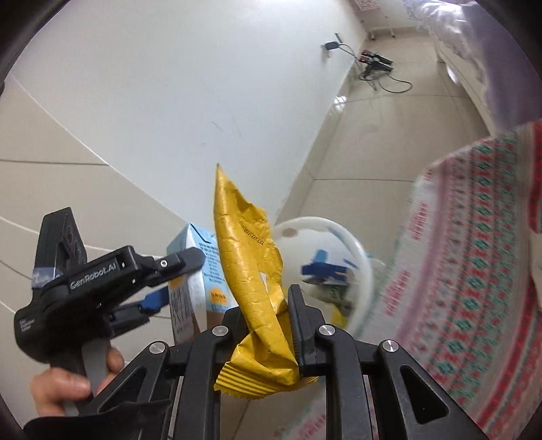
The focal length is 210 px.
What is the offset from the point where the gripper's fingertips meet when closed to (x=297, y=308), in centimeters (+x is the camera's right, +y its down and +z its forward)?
(1.1, -0.2, -3.3)

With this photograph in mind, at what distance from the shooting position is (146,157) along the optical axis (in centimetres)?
32.5

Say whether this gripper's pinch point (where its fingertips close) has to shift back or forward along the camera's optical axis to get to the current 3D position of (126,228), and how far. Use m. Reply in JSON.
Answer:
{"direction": "forward", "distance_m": 0.108}

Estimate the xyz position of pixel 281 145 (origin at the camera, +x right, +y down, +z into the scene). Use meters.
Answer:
(0.029, -0.279, 0.585)

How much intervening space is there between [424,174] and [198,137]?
425 mm

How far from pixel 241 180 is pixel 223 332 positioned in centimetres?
46.7

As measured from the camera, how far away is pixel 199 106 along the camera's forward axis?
38.0 cm

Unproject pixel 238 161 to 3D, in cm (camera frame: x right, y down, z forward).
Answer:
(-8.3, -18.8, 48.8)

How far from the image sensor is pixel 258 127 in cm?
51.3

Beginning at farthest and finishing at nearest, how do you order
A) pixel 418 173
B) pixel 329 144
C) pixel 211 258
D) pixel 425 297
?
pixel 329 144
pixel 418 173
pixel 211 258
pixel 425 297

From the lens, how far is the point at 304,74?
61.2 centimetres

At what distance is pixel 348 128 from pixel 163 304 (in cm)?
86.9

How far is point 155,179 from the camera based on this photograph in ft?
1.146

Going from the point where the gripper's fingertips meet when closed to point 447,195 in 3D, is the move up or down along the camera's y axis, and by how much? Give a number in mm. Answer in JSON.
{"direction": "up", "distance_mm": 74}

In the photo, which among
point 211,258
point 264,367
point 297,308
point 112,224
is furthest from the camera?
point 112,224

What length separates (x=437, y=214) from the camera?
0.444 ft

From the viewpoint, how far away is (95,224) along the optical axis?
0.655 ft

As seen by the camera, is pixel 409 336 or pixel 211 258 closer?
pixel 409 336

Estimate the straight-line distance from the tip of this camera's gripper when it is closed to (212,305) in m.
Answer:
0.052

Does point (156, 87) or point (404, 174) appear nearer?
point (156, 87)

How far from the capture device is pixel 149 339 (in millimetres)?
264

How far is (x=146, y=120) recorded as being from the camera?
0.305 m

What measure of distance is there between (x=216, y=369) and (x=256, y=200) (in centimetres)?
51.2

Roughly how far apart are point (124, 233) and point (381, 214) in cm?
56.1

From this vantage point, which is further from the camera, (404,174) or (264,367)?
(404,174)

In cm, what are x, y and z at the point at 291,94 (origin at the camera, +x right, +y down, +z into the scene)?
(6.6, -48.1, 57.9)

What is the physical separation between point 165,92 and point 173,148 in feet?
0.429
